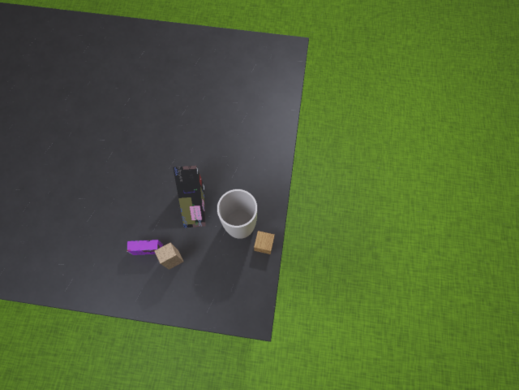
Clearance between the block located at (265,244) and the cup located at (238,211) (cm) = 1.3
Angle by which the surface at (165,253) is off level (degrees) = 0
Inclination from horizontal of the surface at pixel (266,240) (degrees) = 0
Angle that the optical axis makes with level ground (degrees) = 70
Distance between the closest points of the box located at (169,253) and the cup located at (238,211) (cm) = 13.3
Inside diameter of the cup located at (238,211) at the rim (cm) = 8.8
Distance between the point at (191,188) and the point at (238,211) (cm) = 15.0
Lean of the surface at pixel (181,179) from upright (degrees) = 40
